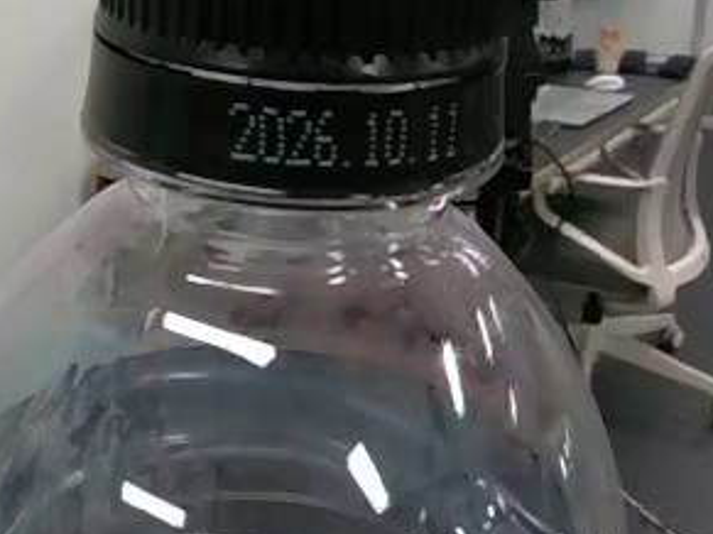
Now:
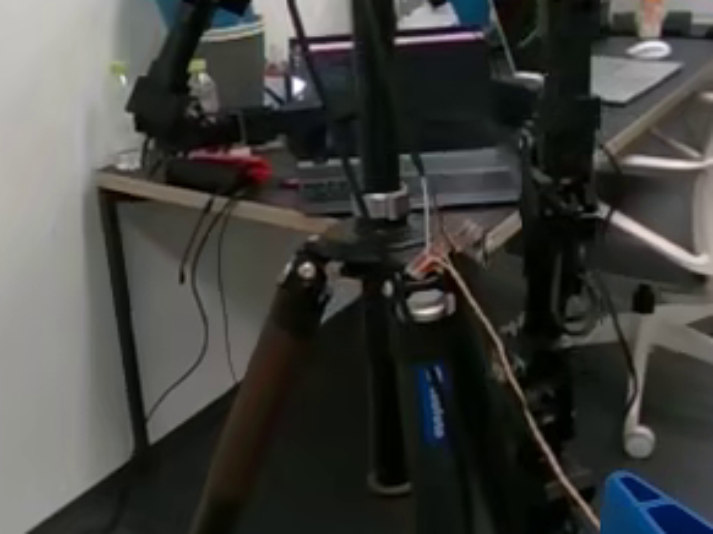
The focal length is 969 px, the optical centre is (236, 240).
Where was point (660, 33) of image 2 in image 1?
[617, 68]
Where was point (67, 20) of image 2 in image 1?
[79, 21]
